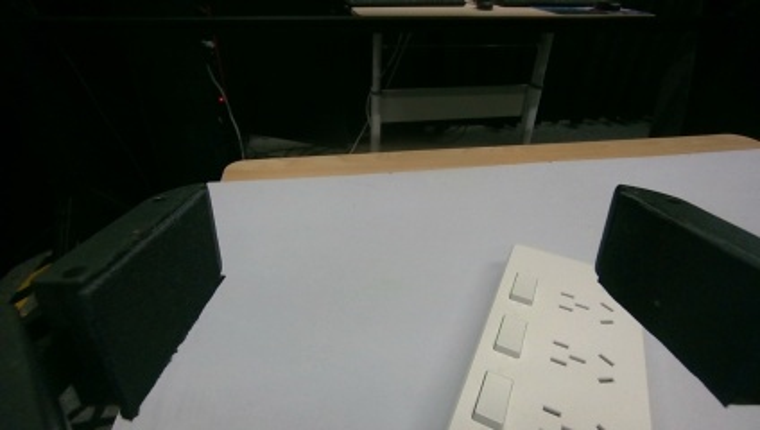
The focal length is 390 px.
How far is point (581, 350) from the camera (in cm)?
21.9
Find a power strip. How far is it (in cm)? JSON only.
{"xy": [558, 368], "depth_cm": 20.8}
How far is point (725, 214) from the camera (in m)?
0.390
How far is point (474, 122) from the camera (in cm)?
249.6
